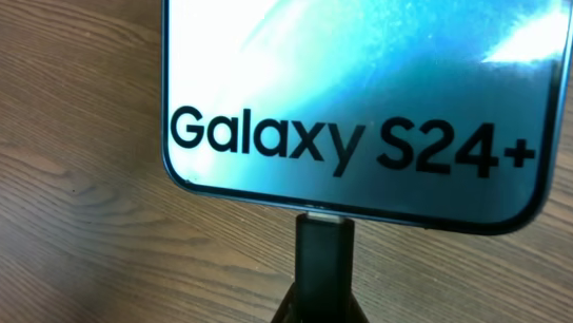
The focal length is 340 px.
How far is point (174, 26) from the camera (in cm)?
7.0
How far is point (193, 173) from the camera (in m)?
0.075
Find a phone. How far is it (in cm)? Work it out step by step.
Position in the image: (363, 102)
Endpoints: (162, 109), (561, 109)
Apparent size = 561 - 162 = 399 px
Physical size: about 7.6 cm
Distance from the camera = focal length * physical size / apparent size = 340 * 7.6 / 399 = 6.5 cm
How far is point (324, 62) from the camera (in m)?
0.063
